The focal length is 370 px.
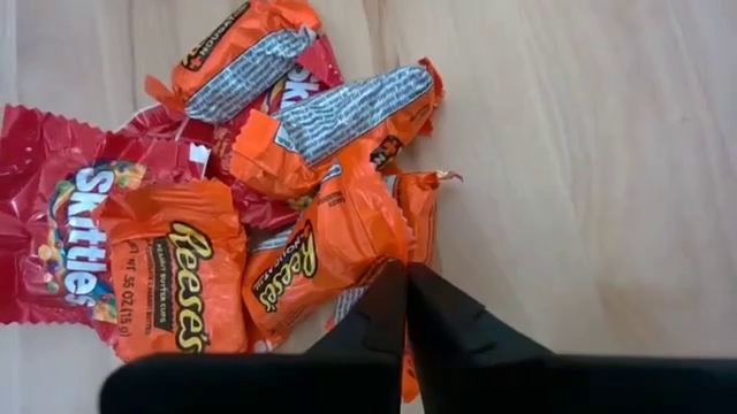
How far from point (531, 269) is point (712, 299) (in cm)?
5.1

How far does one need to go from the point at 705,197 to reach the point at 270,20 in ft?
0.514

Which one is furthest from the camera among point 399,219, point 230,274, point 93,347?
point 93,347

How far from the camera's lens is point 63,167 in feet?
0.442

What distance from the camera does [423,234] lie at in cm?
11.0

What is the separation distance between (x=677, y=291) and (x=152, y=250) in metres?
0.170

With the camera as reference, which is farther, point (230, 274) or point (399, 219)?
point (230, 274)

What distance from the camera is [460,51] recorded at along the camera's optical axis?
135 mm

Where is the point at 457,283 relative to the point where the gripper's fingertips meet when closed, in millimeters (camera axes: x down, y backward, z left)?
(7, -17, -19)

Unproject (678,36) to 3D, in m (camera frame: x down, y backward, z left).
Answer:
(-0.056, -0.119, -0.100)

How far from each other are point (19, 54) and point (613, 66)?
0.873 ft

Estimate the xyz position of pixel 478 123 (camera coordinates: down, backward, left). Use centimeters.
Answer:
(-3.0, -13.0, -3.7)

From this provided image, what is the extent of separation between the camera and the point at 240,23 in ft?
0.447

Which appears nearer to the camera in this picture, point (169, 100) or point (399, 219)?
point (399, 219)

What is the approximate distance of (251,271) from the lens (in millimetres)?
124

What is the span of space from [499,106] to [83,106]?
0.603ft

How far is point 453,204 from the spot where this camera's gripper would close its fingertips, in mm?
33

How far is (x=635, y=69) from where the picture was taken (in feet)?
0.397

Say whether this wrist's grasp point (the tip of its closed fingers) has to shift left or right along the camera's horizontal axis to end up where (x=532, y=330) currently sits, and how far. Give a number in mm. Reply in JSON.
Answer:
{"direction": "right", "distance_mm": 41}

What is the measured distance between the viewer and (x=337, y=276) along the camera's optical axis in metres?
0.107

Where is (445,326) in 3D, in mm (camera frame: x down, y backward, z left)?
(21, -67, -13)

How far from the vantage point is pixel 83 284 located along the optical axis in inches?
5.40

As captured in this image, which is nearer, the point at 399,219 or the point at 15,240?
the point at 399,219

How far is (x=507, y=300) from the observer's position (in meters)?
0.122

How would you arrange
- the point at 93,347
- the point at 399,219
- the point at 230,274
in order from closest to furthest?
the point at 399,219
the point at 230,274
the point at 93,347

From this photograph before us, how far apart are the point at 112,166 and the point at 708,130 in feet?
0.662

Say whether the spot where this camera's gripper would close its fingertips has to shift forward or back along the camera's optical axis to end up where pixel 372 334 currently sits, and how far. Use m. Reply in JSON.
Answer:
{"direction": "back", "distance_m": 0.046}
